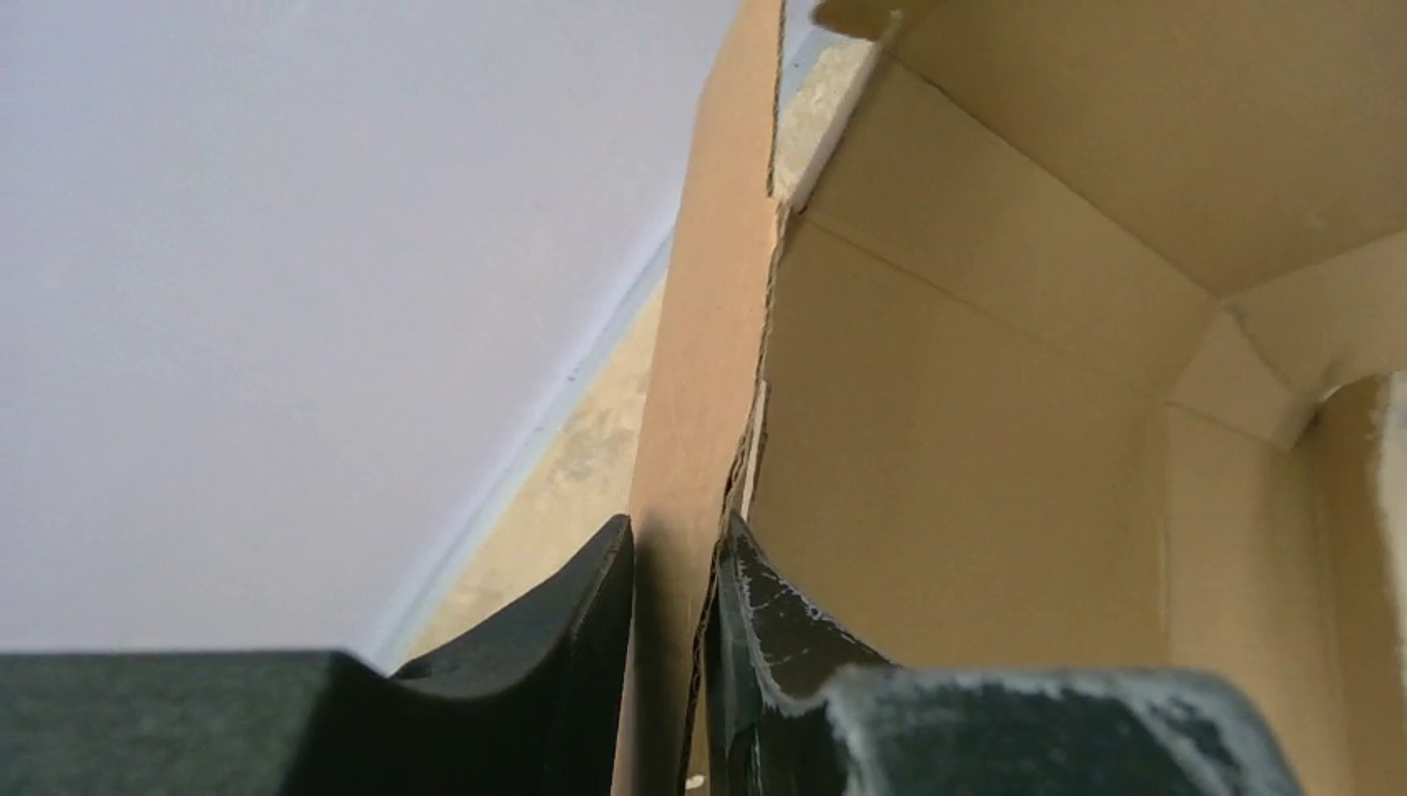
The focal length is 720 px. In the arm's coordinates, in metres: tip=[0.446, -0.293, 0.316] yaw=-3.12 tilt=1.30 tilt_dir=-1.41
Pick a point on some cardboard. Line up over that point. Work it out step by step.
Cardboard: pixel (1077, 289)
Spot straight below the gripper: (847, 604)
Gap right in the picture ≈ 0.100 m
Gap up in the picture ≈ 0.137 m
Picture right, in the arm's axes = (cos(yaw), sin(yaw)) = (cos(-3.12), sin(-3.12)) = (-1.000, -0.022)
Picture up, in the arm's axes = (-sin(yaw), cos(yaw)) = (0.022, -1.000)
Move = gap right · picture right + gap up · picture up = 0.100 · (-1.000, -0.022) + 0.137 · (0.022, -1.000) = (-0.097, -0.139) m
Goal = tip + move = (0.446, -0.293) + (-0.097, -0.139) = (0.349, -0.432) m
Length of the move = √((-0.097)² + (-0.139)²) = 0.169 m
Lined up already (within 0.02 m)? 0.169 ≥ 0.02, so no
